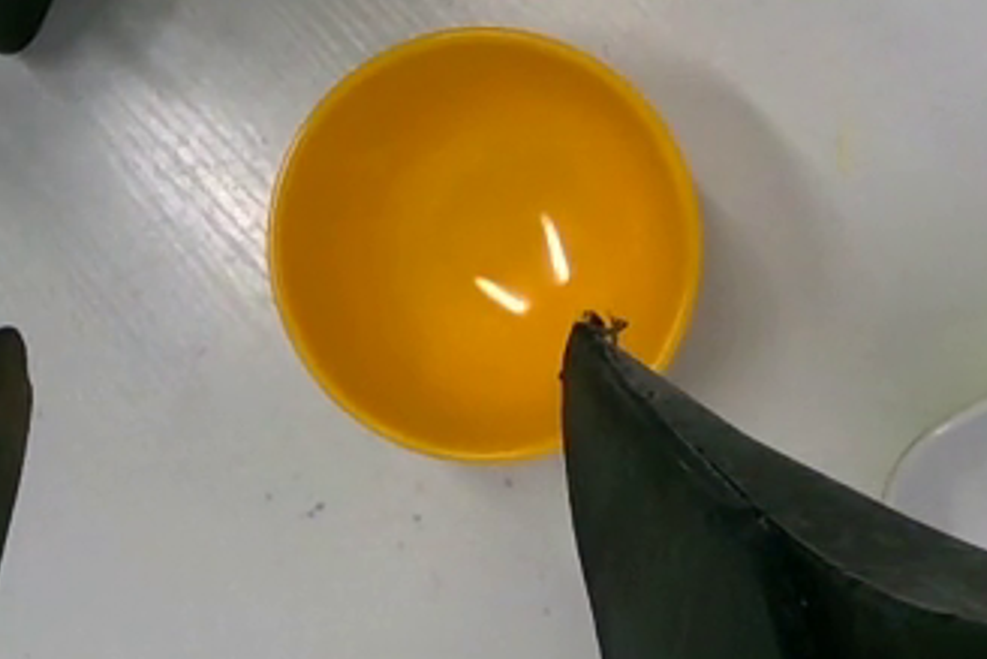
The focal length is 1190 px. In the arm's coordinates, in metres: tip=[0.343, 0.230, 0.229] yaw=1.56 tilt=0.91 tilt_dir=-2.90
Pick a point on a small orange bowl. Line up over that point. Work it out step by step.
Small orange bowl: pixel (482, 239)
Where the gripper would land: (528, 278)
Offset right in the image ≈ -0.012 m
Offset up in the image ≈ 0.011 m
Image right, in the arm's axes = (cos(yaw), sin(yaw)) = (cos(1.56), sin(1.56)) = (0.011, 1.000)
Image up, in the arm's axes = (-sin(yaw), cos(yaw)) = (-1.000, 0.011)
Move = offset right × image right + offset up × image up = -0.012 × (0.011, 1.000) + 0.011 × (-1.000, 0.011) = (-0.011, -0.012) m
Goal = tip + move = (0.343, 0.230) + (-0.011, -0.012) = (0.332, 0.218) m
Length of the move = √((-0.011)² + (-0.012)²) = 0.016 m
Lined up before moving (within 0.02 m)? 0.016 < 0.02, so yes
